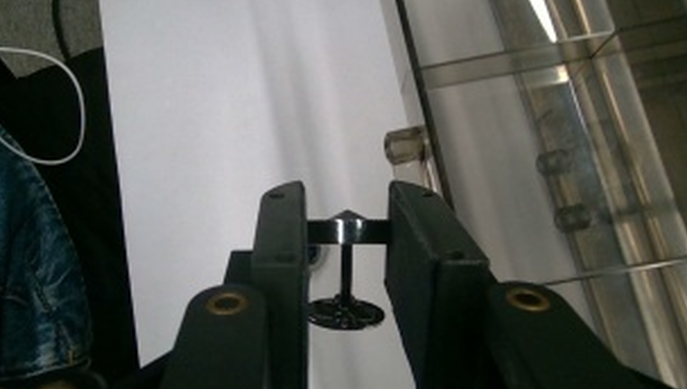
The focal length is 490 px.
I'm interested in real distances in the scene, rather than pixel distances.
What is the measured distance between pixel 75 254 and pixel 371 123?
207mm

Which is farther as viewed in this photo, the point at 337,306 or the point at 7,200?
the point at 7,200

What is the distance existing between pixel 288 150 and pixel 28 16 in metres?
1.043

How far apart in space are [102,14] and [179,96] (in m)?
0.065

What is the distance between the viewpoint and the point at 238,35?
0.819ft

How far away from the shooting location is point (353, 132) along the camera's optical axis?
0.789 feet

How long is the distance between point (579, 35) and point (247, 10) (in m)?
0.156

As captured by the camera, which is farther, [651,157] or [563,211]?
[563,211]

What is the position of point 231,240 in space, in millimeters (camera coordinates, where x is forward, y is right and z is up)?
(228, -53, -22)

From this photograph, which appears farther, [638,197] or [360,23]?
[360,23]

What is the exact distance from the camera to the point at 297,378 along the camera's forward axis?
7.8 cm

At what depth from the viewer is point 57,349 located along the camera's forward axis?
26.1 centimetres

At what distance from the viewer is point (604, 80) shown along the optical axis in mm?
184

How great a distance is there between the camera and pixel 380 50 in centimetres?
25.0

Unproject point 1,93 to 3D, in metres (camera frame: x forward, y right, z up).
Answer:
(0.349, -0.259, 0.076)

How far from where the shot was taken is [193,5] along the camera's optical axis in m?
0.252

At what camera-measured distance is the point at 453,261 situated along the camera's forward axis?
7.6cm
